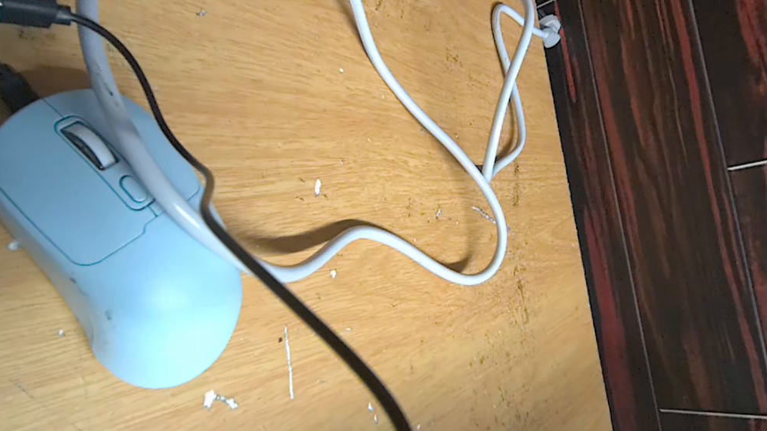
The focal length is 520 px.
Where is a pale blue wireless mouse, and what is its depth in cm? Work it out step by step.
Position in the image: (153, 293)
Edges: (8, 120), (209, 365)
Size in the image = √((209 - 8)² + (365 - 120)²) = 317 px
Real size ≈ 10.6 cm
Depth = focal length · real size / size in the image = 520 · 10.6 / 317 = 17.4 cm
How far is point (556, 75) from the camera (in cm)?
60.6
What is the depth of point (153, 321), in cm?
17.8
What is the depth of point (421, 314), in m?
0.34
